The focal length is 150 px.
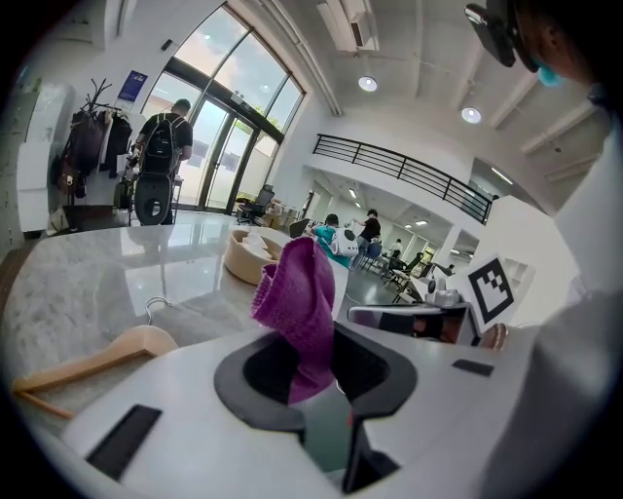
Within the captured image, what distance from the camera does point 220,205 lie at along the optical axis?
3396mm

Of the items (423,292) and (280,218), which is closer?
(423,292)

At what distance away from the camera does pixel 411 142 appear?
358.0cm

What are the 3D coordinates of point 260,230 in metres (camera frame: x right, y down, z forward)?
(-0.312, -0.116, 0.886)

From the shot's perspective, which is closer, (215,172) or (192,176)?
(192,176)

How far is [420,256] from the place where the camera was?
333.7 centimetres

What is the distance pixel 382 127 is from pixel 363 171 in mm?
1839

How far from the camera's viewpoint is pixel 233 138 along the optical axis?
9.058 ft

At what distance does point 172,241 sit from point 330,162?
5.26 m

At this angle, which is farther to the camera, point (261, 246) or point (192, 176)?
point (192, 176)

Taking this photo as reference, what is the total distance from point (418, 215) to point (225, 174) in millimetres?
6561

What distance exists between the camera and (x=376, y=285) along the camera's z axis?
3330mm

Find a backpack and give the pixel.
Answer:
(166,135)

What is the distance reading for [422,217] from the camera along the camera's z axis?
187.88 inches

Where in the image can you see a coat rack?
[92, 128]

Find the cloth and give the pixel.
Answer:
(297, 301)

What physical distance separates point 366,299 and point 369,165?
161.77 inches

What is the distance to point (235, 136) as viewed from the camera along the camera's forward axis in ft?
9.10

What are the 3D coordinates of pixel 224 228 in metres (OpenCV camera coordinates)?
(-0.430, -0.103, 0.671)

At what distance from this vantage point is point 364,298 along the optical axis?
7.998 ft
